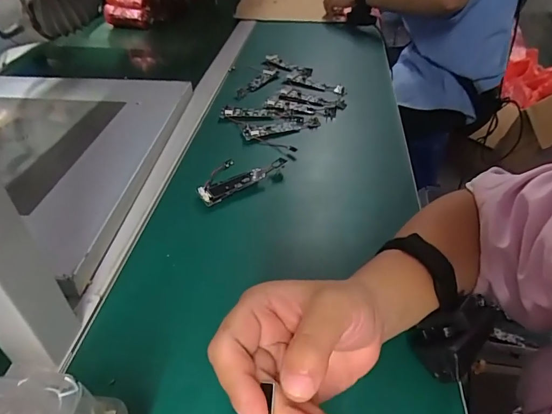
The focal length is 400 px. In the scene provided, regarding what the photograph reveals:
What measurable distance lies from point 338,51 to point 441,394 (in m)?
0.936

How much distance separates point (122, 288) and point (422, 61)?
105.8 centimetres

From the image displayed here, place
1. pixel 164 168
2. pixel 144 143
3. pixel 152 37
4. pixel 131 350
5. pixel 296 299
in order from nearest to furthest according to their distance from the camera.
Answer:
pixel 296 299, pixel 131 350, pixel 164 168, pixel 144 143, pixel 152 37

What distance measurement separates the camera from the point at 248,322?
0.197m

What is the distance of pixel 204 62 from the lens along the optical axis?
114.0cm

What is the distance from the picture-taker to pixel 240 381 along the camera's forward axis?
17.1cm

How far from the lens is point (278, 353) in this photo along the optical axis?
0.670ft

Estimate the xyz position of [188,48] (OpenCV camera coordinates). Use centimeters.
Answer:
(-24.3, -44.0, 110.2)

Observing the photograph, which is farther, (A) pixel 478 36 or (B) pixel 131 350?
(A) pixel 478 36

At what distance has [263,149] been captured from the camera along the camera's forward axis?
55.1 cm

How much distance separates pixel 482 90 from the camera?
135.4cm

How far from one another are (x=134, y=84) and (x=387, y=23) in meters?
0.667

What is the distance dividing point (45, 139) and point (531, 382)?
2.541ft

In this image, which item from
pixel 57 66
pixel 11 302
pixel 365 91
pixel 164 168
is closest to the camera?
pixel 11 302

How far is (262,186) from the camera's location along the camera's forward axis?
479mm

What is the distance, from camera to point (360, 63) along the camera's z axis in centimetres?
108.5

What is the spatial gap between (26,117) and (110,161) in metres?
0.242

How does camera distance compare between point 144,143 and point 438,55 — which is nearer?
point 144,143

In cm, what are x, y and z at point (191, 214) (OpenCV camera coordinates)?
(-9.7, 0.8, 45.5)

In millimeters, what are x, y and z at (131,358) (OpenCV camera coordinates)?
(-116, 122, 320)

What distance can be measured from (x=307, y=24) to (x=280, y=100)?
45.1 centimetres

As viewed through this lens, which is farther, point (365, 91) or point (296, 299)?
point (365, 91)

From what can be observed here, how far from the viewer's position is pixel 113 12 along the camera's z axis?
103.3cm
